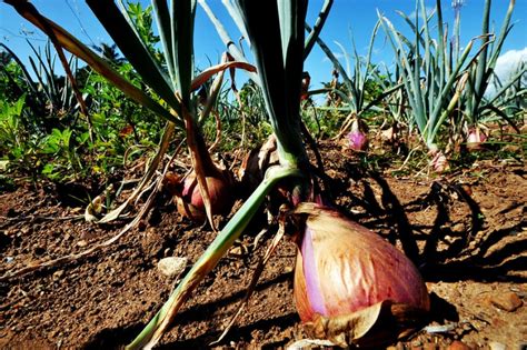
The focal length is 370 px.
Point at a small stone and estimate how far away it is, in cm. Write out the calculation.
Location: (506, 301)
Edges: (490, 300), (523, 302)
Size in the image = sqrt((523 - 490)^2 + (302 - 300)^2) = 33 px
Real size: about 1.2 cm
Distance = focal length * real size / size in the image = 370 * 1.2 / 33 = 13.5 cm
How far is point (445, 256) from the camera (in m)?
0.168
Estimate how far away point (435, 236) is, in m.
0.180
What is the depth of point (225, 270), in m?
0.178
